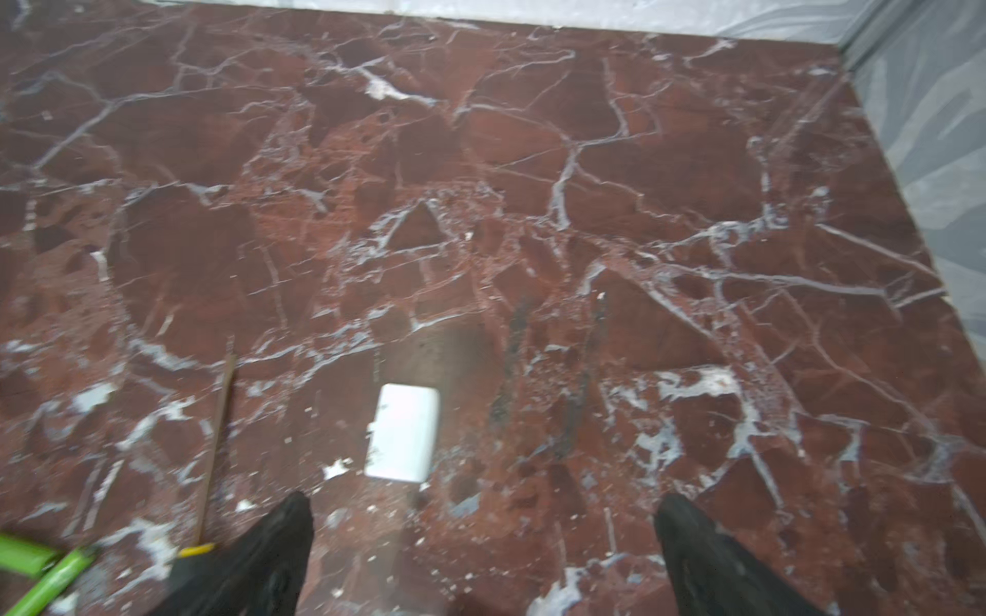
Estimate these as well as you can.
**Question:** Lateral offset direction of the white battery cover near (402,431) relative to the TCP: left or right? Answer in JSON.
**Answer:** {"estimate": "left"}

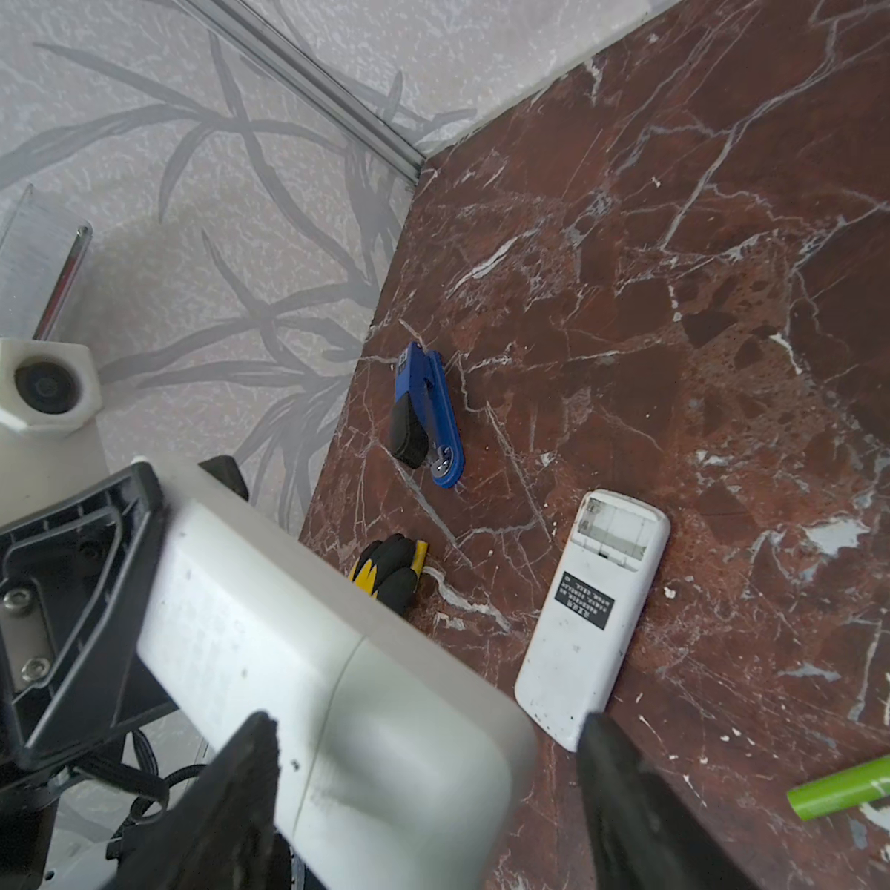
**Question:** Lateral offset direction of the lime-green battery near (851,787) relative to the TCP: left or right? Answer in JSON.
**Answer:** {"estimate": "right"}

